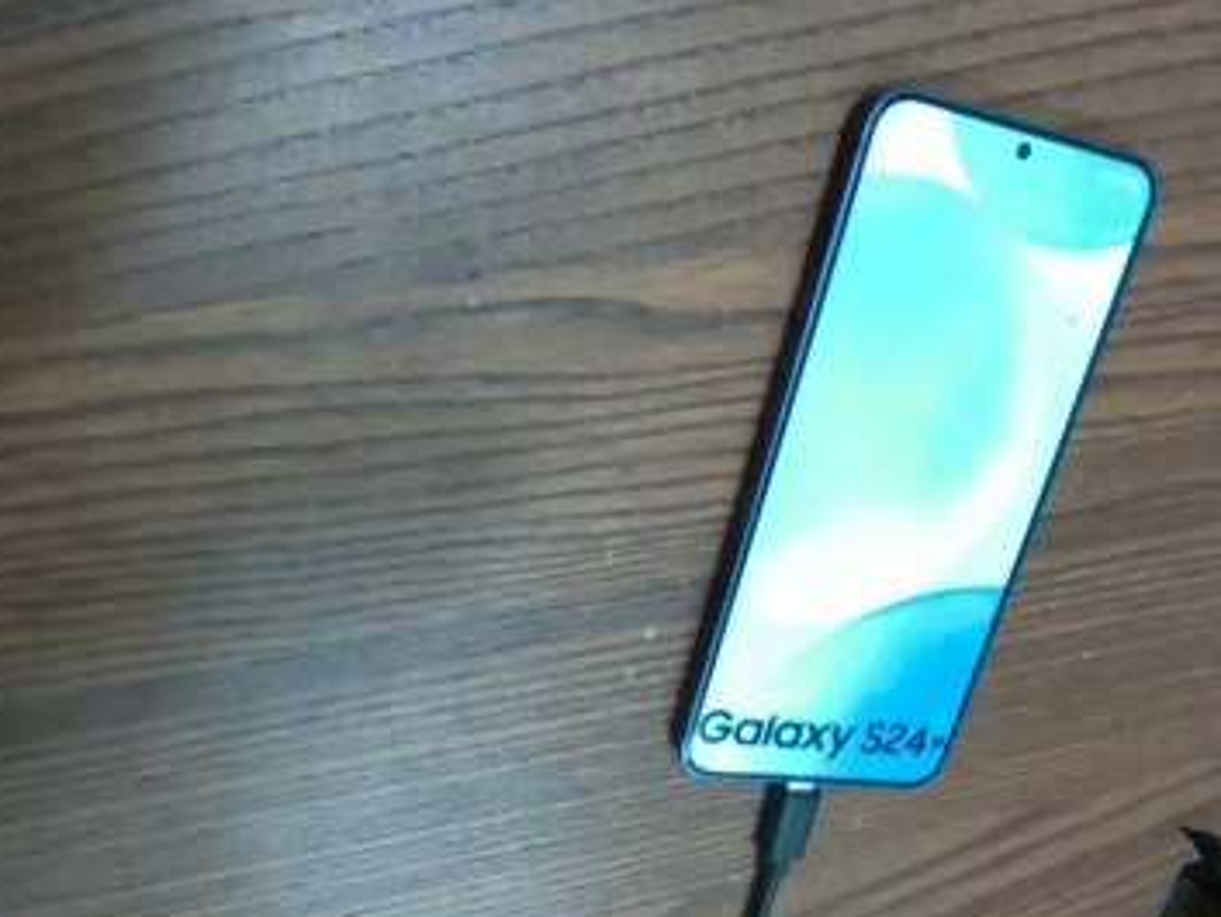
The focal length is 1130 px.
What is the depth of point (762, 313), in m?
0.239
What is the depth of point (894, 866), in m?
0.311
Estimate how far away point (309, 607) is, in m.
0.235
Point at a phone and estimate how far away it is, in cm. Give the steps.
Pixel: (987, 212)
Endpoints: (816, 780), (1013, 124)
Size in the image = sqrt((1013 - 816)^2 + (780 - 124)^2) = 685 px
Actual size ≈ 15.5 cm
Distance from the camera = focal length * actual size / size in the image = 1130 * 15.5 / 685 = 25.6 cm
